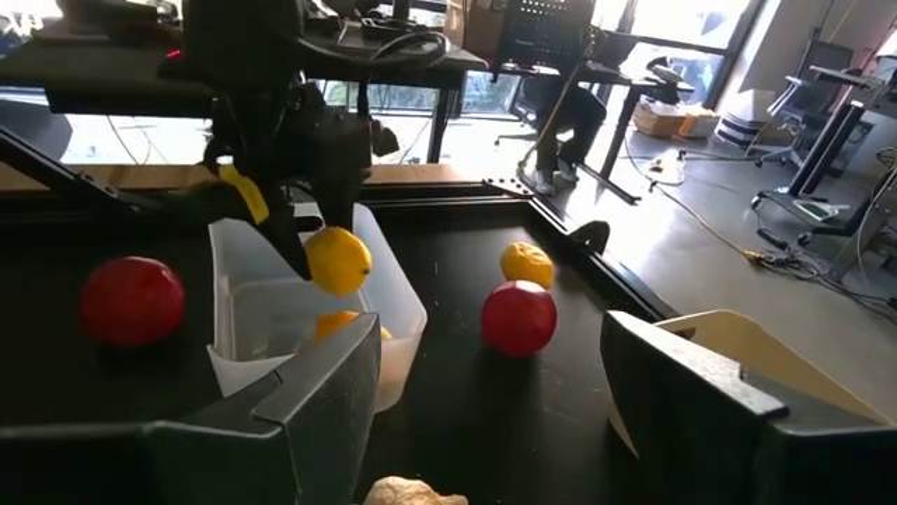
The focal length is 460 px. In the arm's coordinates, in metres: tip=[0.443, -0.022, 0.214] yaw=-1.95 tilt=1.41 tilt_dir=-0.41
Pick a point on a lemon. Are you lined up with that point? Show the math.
Lemon: at (337, 260)
Where the gripper would land if it went straight down: below the image
Error right in the image ≈ -0.083 m
Error up in the image ≈ 0.205 m
Image right, in the arm's axes = (cos(yaw), sin(yaw)) = (cos(-1.95), sin(-1.95)) = (-0.370, -0.929)
Image up, in the arm's axes = (-sin(yaw), cos(yaw)) = (0.929, -0.370)
Move = error right × image right + error up × image up = -0.083 × (-0.370, -0.929) + 0.205 × (0.929, -0.370) = (0.221, 0.001) m
Target = tip + move = (0.443, -0.022) + (0.221, 0.001) = (0.664, -0.021) m
Distance to move = √(0.221² + 0.001²) = 0.221 m
Lined up (within 0.02 m)? 0.221 ≥ 0.02, so no
